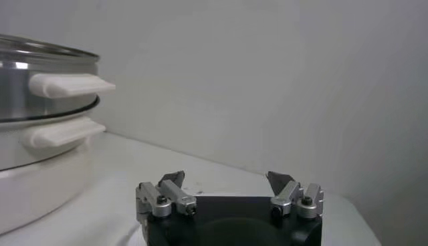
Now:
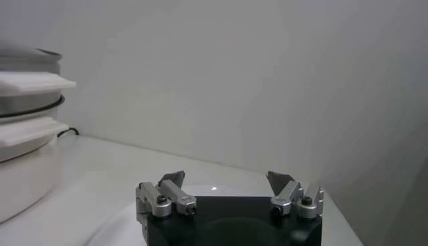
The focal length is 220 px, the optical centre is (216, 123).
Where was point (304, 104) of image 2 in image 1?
[335, 113]
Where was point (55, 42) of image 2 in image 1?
[88, 42]
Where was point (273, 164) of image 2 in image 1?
[296, 171]
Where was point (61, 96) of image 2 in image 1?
[96, 97]
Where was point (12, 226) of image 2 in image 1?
[51, 220]
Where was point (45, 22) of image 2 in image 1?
[80, 22]
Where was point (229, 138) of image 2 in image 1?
[254, 143]
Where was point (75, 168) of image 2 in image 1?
[104, 165]
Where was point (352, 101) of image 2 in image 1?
[387, 111]
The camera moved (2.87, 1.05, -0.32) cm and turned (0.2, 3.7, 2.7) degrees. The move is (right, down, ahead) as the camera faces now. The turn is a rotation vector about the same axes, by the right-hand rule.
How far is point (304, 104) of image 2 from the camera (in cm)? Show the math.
In image 1: (335, 113)
Lens distortion: small
With the camera's turn undone = (335, 113) rotated by (-0.2, -3.7, -2.7) degrees = (317, 109)
Parallax in x = 317 - 304 = 13 px
Pixels from centre = 317 - 216 = 101 px
Depth = (focal length · move right - pixels from centre · move ahead) / parallax = (220 · 2.87 - 101 · (-0.32)) / 13 = (631.4 - (-32.32)) / 13 = 663.72 / 13 = 51.1 cm
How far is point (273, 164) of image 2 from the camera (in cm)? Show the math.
In image 1: (296, 171)
Lens distortion: small
With the camera's turn undone = (296, 171) rotated by (-0.2, -3.7, -2.7) degrees = (282, 167)
Parallax in x = 282 - 273 = 9 px, too small to triangulate
Estimated depth ≈ 55.6 cm
